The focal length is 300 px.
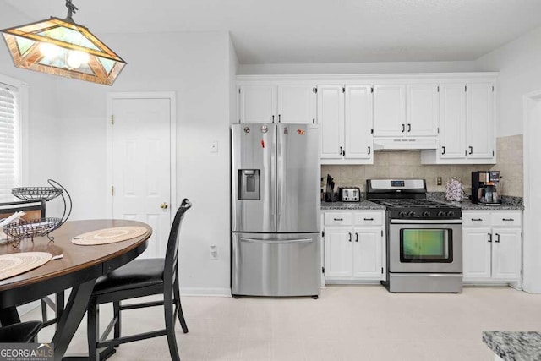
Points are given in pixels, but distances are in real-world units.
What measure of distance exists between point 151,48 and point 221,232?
2075mm

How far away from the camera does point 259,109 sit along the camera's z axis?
143 inches

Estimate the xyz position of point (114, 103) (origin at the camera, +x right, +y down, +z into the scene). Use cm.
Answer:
(-166, -82, 315)

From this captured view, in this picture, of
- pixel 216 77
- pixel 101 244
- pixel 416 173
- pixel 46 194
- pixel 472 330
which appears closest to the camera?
pixel 101 244

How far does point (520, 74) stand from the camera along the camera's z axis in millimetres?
3266

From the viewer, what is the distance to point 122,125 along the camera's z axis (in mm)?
3150

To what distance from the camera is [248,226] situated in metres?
3.07

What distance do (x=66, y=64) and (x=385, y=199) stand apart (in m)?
3.53

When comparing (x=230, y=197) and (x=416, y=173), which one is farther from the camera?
(x=416, y=173)

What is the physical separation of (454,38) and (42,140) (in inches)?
177

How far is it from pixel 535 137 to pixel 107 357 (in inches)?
174

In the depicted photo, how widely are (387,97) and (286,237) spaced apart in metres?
2.11

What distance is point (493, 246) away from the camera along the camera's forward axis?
326 cm

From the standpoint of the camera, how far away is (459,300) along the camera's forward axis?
3.01 meters

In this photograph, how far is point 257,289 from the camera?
305 cm

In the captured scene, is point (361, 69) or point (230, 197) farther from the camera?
point (361, 69)

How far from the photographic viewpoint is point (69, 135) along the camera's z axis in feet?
10.4

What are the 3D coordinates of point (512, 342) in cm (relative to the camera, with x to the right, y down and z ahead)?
(51, 34, 62)

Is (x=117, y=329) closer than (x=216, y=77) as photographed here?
Yes

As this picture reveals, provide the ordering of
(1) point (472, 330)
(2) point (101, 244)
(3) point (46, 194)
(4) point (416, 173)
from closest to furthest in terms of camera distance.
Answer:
(2) point (101, 244), (3) point (46, 194), (1) point (472, 330), (4) point (416, 173)

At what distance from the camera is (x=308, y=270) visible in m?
3.05

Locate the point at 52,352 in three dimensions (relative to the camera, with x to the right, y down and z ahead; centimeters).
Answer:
(-101, 80, 138)

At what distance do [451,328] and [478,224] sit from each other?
1345mm
